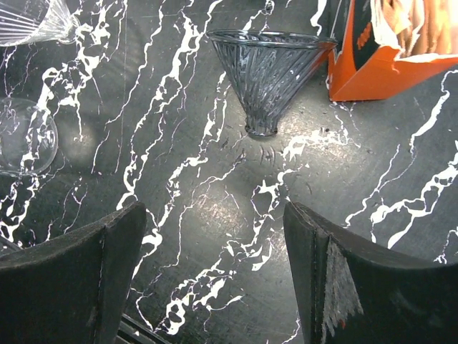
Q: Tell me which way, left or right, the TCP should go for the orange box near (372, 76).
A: The answer is right.
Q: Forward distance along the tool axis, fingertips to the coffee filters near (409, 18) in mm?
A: Around 81 mm forward.
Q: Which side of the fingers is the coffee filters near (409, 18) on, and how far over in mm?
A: Maybe 109 mm to the right.
